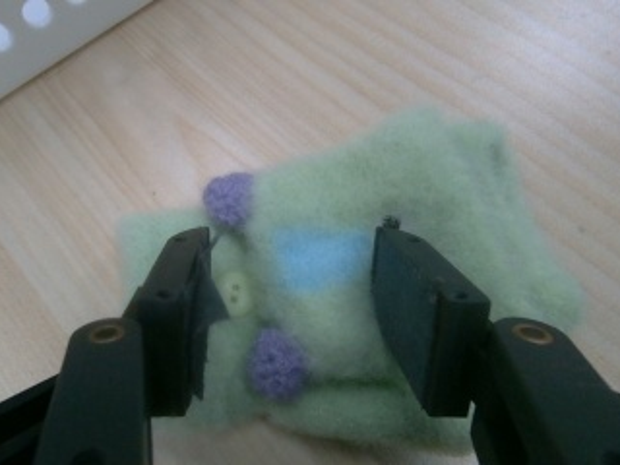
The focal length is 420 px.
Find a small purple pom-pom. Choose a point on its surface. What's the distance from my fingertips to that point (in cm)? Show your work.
Where the fingertips would meet: at (286, 256), depth ≈ 11.2 cm
Small purple pom-pom: at (278, 363), depth ≈ 10.2 cm
Ahead = object depth - fingertip depth = 10.2 - 11.2 = -1.0 cm
Right of the fingertips ≈ -0.3 cm
Down from the fingertips ≈ 2.5 cm
Straight-line distance = √(ahead² + right² + down²) = √((-1.0)² + (-0.3)² + 2.5²) = 2.7 cm
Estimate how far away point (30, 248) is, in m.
0.131
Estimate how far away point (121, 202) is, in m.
0.135
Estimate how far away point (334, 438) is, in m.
0.107
